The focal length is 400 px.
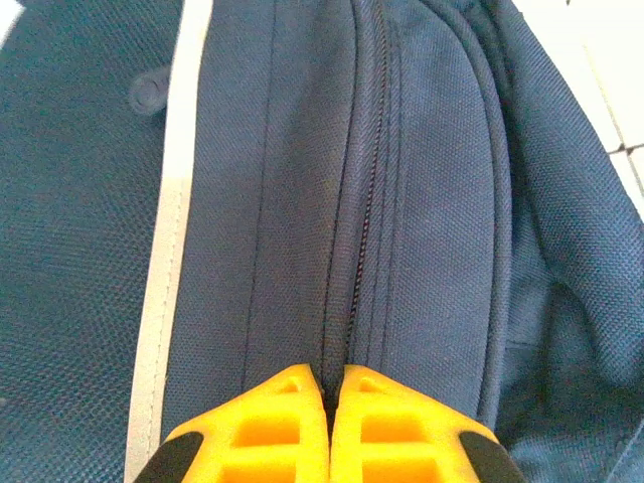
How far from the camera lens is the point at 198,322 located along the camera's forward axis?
12.6 cm

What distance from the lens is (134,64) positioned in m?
0.158

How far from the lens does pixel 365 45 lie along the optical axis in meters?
0.109

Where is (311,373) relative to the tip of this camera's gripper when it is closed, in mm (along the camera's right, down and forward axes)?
(-3, -6, -7)

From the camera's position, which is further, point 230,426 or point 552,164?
point 552,164

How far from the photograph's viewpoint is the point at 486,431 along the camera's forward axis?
64 mm

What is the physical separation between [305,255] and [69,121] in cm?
11.9

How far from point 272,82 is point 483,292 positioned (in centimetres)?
9.7

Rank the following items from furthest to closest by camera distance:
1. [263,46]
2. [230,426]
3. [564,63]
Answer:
1. [564,63]
2. [263,46]
3. [230,426]

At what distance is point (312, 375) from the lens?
0.085m

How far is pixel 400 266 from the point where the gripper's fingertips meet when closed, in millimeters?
39

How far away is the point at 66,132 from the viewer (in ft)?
0.514

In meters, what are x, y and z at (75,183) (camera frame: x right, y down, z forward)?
(-0.092, -0.023, 0.149)

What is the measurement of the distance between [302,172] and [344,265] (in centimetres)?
3.2

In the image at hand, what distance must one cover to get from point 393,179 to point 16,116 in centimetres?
15.6

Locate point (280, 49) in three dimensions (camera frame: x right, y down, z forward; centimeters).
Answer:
(-1.4, -6.6, 13.5)

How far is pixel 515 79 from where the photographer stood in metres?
0.152

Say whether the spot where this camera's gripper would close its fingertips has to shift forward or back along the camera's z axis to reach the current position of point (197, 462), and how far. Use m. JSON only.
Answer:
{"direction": "back", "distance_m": 0.037}

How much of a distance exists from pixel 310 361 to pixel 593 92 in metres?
0.231

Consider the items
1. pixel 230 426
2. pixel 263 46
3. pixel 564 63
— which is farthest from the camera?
pixel 564 63

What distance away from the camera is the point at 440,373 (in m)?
0.114

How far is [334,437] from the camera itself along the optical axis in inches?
2.47

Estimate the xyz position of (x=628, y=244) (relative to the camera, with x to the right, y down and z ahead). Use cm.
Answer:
(10.6, 0.0, 13.5)

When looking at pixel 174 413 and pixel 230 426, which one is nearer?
pixel 230 426

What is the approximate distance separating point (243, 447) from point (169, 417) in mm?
73

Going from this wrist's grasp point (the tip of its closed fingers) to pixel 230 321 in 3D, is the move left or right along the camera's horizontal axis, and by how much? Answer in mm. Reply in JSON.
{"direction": "left", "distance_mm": 29}

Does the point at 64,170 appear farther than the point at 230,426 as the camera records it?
Yes
